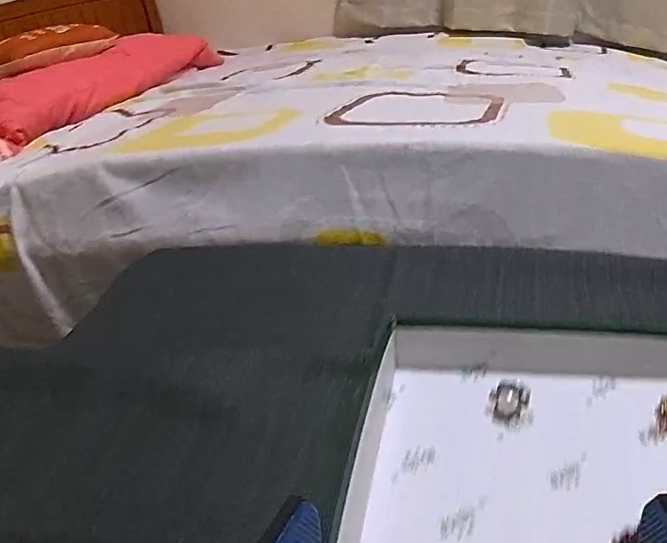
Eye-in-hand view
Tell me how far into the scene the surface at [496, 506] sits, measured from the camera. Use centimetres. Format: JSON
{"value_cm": 21.9}
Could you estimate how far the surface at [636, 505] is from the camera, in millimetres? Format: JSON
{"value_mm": 203}
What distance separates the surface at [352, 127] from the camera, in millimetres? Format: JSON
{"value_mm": 613}
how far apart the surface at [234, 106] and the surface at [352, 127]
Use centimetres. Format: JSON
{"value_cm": 31.6}
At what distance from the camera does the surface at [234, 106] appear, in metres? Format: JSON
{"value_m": 0.848}
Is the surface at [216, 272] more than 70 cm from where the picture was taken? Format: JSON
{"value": false}
